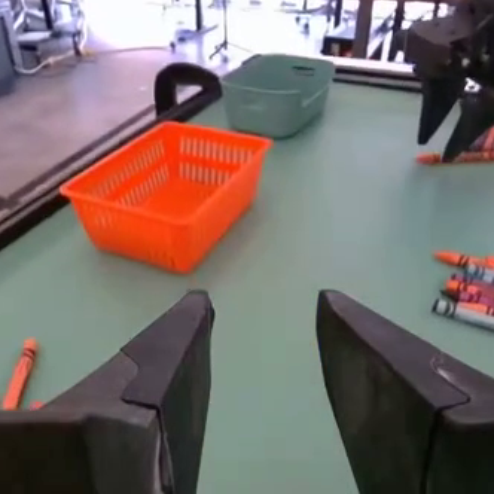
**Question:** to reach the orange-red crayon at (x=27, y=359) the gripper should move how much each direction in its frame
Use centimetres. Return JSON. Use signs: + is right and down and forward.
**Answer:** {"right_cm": -12.8, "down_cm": 11.9, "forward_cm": 15.3}

